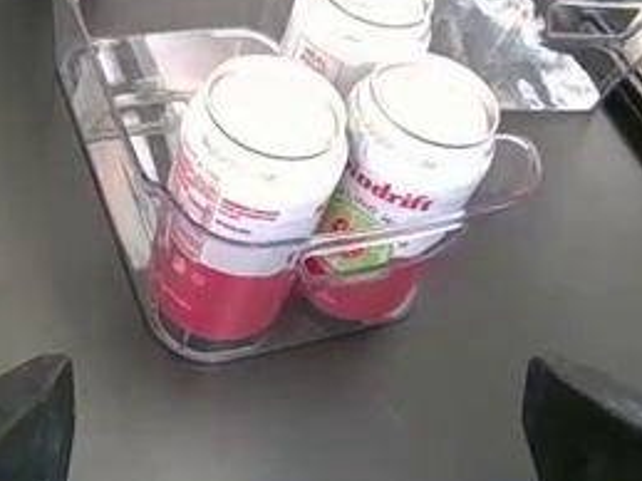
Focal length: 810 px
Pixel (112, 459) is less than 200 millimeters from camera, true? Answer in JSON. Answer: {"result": false}
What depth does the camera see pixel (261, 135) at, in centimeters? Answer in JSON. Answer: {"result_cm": 29.1}
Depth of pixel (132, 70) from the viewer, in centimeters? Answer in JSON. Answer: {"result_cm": 48.2}
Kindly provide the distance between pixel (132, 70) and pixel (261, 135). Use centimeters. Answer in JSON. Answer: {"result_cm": 22.2}
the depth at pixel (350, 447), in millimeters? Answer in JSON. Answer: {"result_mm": 373}
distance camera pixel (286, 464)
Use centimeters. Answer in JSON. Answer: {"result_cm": 35.8}
